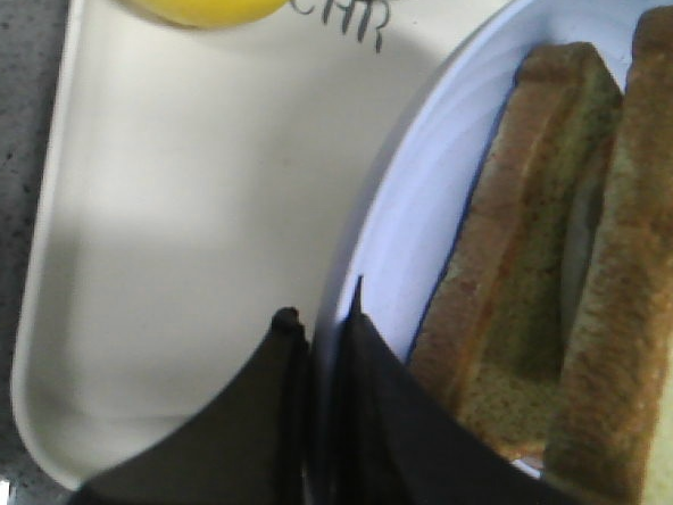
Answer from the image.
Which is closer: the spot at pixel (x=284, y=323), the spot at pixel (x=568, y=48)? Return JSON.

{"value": "spot at pixel (x=284, y=323)"}

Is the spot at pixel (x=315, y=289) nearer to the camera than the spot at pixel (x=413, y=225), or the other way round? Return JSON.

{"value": "spot at pixel (x=413, y=225)"}

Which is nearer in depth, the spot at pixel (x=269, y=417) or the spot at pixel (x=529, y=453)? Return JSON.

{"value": "spot at pixel (x=269, y=417)"}

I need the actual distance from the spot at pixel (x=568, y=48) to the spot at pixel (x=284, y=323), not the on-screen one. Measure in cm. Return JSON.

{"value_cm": 11.2}

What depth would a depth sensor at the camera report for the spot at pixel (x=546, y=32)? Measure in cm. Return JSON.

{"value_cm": 16.1}

